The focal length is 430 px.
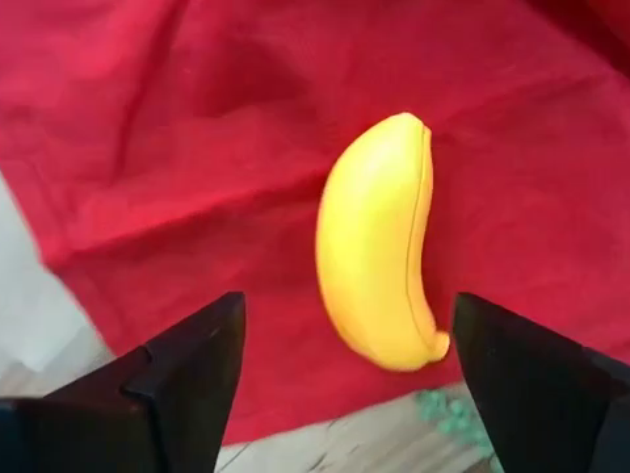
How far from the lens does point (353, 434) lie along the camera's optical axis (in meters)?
0.194

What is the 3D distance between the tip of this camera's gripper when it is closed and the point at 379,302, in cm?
3.2

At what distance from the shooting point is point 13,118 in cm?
15.7

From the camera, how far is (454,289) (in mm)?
166

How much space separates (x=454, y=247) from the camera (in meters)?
0.161

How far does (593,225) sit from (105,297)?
0.193m

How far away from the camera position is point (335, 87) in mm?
142

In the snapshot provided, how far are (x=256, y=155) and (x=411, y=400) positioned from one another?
12.4 centimetres

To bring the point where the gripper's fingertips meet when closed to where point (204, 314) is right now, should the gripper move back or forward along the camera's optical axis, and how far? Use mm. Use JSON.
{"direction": "back", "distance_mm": 19}

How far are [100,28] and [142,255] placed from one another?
82 mm

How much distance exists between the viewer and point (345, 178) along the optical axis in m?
0.136

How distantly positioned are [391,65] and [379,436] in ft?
0.518

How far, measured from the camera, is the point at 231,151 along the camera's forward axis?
0.154 metres

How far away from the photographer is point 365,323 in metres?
0.143

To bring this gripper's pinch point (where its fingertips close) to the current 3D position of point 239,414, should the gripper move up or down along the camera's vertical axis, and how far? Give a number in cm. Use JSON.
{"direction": "down", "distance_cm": 6.1}

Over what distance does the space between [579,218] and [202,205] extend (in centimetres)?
13.8

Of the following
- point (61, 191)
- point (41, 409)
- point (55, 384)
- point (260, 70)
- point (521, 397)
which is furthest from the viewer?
point (55, 384)

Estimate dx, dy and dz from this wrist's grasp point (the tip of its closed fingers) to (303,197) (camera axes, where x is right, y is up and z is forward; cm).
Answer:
(-1.5, 3.4, 4.7)

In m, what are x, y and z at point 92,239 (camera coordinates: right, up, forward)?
(-0.088, -0.001, 0.168)

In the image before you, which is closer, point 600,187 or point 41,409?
point 41,409

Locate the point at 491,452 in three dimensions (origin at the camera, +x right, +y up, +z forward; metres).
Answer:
(0.081, -0.099, 0.192)

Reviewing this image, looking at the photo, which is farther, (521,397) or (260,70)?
(260,70)

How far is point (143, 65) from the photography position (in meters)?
0.146

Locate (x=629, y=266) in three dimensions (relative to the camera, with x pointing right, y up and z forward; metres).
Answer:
(0.118, -0.011, 0.157)

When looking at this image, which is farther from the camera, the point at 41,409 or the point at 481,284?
the point at 481,284

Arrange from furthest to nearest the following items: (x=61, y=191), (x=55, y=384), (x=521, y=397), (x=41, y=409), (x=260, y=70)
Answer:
1. (x=55, y=384)
2. (x=61, y=191)
3. (x=260, y=70)
4. (x=521, y=397)
5. (x=41, y=409)

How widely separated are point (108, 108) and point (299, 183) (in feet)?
0.241
